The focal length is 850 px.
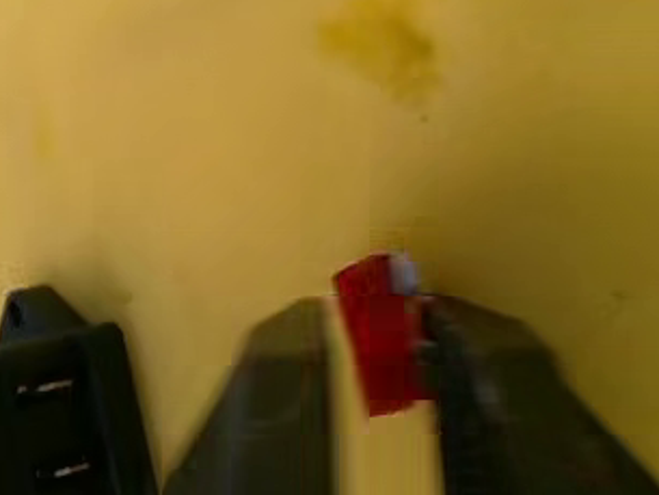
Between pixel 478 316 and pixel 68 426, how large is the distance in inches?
3.42

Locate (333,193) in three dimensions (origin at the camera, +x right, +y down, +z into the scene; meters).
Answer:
(0.001, -0.007, 0.113)

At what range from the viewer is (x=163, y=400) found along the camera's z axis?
0.156m

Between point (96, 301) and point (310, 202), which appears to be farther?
point (96, 301)

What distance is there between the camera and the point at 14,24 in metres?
0.164

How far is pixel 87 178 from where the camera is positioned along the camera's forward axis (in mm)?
158

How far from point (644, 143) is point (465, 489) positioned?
0.125 feet

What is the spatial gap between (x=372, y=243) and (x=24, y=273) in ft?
0.325

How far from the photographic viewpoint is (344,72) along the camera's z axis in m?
0.108

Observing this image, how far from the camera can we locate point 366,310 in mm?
102

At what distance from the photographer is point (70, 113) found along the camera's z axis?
0.513ft

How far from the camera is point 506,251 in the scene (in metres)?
0.097

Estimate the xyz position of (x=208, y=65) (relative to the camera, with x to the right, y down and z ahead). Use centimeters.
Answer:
(-1.8, -2.6, 12.5)

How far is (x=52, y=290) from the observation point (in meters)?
0.173

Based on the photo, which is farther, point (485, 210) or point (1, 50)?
point (1, 50)

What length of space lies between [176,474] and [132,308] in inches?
3.62

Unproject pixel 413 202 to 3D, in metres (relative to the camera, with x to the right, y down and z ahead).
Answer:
(0.010, -0.005, 0.104)

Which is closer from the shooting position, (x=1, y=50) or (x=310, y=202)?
(x=310, y=202)

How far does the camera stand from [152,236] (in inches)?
5.82

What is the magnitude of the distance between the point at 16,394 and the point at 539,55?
10.3 cm
